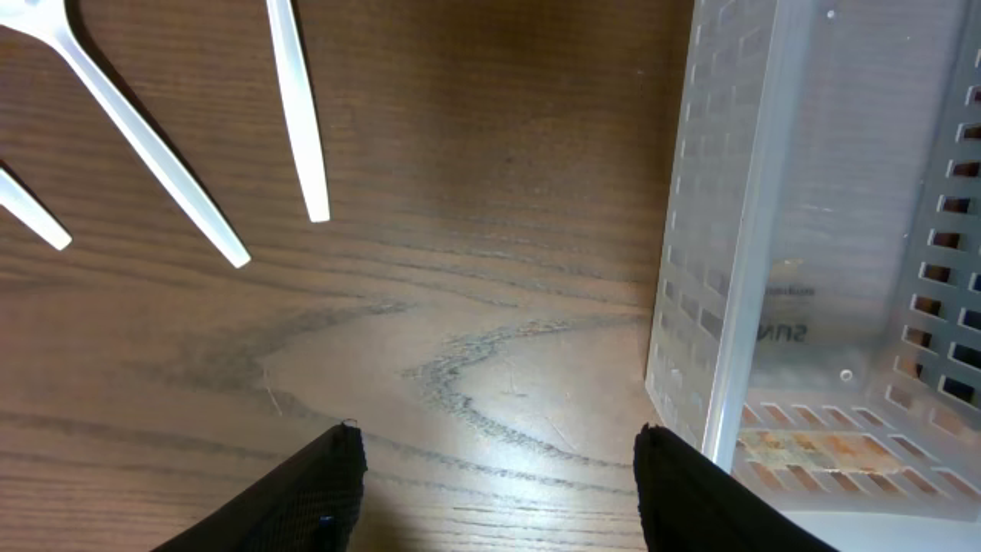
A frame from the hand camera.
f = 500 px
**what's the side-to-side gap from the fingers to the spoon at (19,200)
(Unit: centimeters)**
Probably 19.0 centimeters left.

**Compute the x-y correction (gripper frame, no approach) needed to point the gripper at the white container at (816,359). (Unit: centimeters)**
It's 14.4 centimeters right and 5.8 centimeters down.

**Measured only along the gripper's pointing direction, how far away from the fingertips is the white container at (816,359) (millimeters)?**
About 111 millimeters along the axis.

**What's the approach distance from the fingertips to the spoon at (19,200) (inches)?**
4.7 inches along the approach axis.

